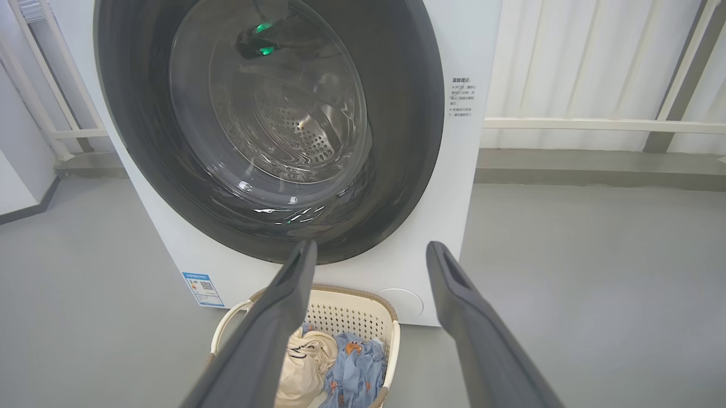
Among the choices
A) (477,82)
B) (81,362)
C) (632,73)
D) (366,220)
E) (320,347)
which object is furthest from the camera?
(632,73)

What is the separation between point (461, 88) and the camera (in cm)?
34.5

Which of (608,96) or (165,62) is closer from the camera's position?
(165,62)

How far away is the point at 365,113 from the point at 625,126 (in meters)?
1.373

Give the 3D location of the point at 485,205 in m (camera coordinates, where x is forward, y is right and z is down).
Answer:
(1.062, 0.474, -0.080)

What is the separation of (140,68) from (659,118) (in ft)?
5.635

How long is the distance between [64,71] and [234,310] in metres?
1.810

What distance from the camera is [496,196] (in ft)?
3.643

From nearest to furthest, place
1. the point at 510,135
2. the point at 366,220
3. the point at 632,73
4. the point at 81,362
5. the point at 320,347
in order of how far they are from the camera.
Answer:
the point at 366,220 < the point at 320,347 < the point at 81,362 < the point at 632,73 < the point at 510,135

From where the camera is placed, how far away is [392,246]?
1.622ft

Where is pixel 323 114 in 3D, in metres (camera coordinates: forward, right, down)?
(0.417, -0.057, -0.167)

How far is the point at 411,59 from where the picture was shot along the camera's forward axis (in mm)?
293

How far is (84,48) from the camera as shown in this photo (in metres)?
0.378

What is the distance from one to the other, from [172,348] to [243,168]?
18.08 inches

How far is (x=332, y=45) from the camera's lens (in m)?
0.337

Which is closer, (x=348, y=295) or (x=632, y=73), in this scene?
(x=348, y=295)

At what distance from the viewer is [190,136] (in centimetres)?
45.1

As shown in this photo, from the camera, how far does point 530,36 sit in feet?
3.450

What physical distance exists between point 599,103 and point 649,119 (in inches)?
9.47

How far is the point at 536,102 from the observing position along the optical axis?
1.173m

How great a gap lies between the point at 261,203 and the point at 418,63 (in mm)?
332

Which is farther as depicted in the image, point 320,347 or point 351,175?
point 320,347

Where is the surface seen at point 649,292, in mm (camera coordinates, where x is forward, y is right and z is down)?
(664, 724, 167)
